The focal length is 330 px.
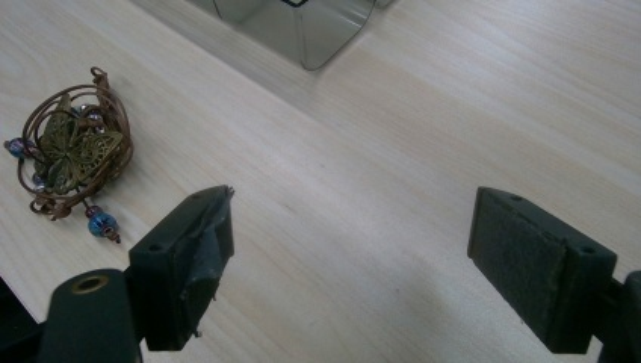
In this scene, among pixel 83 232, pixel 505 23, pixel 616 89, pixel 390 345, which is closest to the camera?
pixel 390 345

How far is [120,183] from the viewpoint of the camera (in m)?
0.15

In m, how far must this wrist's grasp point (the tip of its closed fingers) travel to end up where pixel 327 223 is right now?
0.03

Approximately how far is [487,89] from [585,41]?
0.07 meters

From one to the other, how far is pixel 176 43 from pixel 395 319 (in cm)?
18.2

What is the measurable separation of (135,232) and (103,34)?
130 mm

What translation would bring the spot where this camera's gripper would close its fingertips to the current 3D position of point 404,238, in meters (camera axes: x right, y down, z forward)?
(0.026, 0.017, 0.023)

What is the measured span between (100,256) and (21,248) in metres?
0.04

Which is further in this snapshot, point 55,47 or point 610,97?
point 55,47

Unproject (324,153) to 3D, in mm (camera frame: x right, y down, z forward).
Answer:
(2, -13, 152)

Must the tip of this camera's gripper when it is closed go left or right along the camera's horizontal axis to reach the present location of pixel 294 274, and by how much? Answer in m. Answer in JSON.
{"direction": "left", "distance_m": 0.019}

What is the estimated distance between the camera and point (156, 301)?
63 millimetres

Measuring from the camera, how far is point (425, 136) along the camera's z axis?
0.15 metres

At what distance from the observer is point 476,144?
5.99 inches

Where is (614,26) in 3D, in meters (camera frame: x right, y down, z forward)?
(0.161, -0.084, 0.179)

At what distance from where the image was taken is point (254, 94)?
168mm

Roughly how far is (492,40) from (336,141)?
107 mm

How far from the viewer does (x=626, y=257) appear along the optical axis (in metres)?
0.13

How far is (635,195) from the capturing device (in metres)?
0.14

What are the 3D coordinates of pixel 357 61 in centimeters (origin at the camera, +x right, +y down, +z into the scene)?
(2.0, -6.4, 17.5)

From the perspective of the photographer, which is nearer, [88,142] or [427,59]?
[88,142]

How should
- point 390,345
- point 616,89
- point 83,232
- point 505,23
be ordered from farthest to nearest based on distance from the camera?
point 505,23 → point 616,89 → point 83,232 → point 390,345

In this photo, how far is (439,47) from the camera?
6.99 inches

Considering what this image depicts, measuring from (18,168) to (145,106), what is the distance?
0.06 metres

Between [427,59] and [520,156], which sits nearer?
[520,156]

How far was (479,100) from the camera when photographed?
16.2cm

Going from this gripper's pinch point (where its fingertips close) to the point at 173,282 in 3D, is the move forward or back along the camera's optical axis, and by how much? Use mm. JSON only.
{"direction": "back", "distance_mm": 49}
